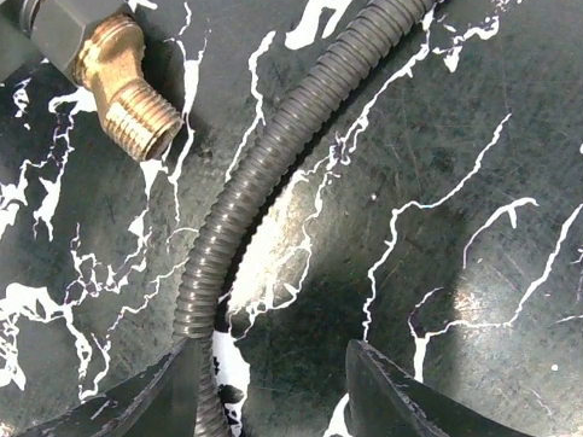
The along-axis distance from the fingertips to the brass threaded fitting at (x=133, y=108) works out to 4.8 cm.
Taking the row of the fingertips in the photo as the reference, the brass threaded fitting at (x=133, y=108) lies above it.
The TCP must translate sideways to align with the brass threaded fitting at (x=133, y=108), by 4.0 cm left.
